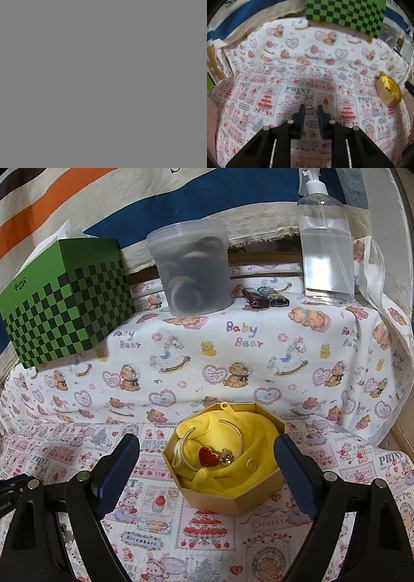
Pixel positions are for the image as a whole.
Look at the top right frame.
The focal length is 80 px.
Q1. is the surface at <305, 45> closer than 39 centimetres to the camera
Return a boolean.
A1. true

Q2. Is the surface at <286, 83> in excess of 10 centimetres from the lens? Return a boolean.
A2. true

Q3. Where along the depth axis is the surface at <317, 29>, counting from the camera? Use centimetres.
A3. 15.0

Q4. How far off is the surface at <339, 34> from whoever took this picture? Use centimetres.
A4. 15.1

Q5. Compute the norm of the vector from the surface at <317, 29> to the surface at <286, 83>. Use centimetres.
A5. 15.0

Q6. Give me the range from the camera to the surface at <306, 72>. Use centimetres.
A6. 21.4

